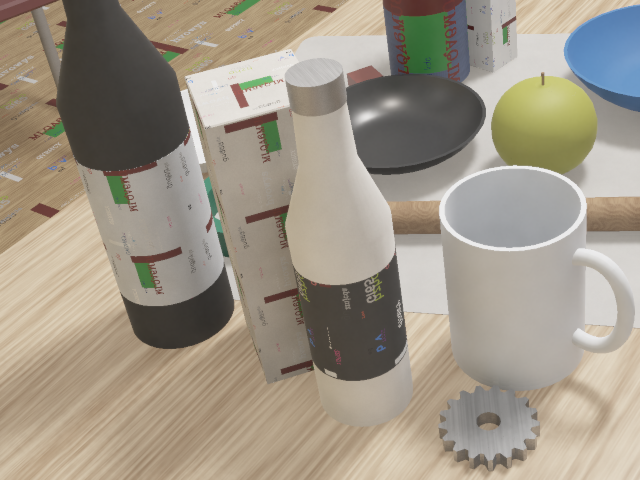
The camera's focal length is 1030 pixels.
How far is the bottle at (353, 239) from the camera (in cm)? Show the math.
True size ≈ 5.8 cm
Edges: (290, 252), (393, 232)
Apparent size = √((393 - 290)² + (252 - 232)²) = 105 px
Distance from the camera = focal length · true size / apparent size = 1030 · 5.8 / 105 = 56.9 cm
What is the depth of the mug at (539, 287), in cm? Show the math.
True size ≈ 13.6 cm
Edges: (528, 166), (548, 385)
Apparent size = √((548 - 528)² + (385 - 166)²) = 220 px
Distance from the camera = focal length · true size / apparent size = 1030 · 13.6 / 220 = 63.7 cm
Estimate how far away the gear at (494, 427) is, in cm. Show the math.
True size ≈ 5.9 cm
Edges: (439, 431), (539, 425)
Apparent size = √((539 - 439)² + (431 - 425)²) = 100 px
Distance from the camera = focal length · true size / apparent size = 1030 · 5.9 / 100 = 60.8 cm
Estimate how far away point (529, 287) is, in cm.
59.1
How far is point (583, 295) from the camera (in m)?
0.63
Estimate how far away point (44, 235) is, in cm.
85.6
